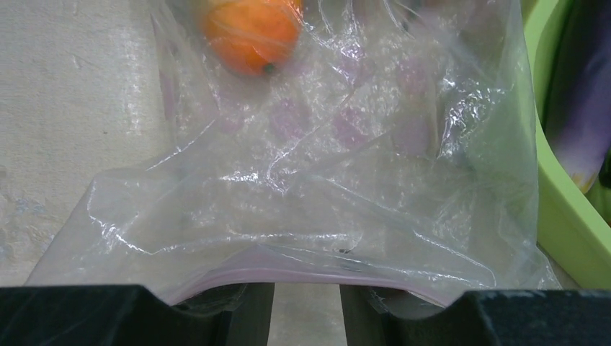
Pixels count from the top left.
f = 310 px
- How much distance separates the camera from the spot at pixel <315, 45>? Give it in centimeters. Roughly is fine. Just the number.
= 19
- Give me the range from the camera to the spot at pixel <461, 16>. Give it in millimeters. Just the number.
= 200
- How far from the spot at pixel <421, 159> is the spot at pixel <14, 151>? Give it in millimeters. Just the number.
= 230
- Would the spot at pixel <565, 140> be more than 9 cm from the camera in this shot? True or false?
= True.
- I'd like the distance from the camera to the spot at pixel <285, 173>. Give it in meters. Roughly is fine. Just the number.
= 0.18
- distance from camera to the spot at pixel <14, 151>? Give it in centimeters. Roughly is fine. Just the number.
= 17
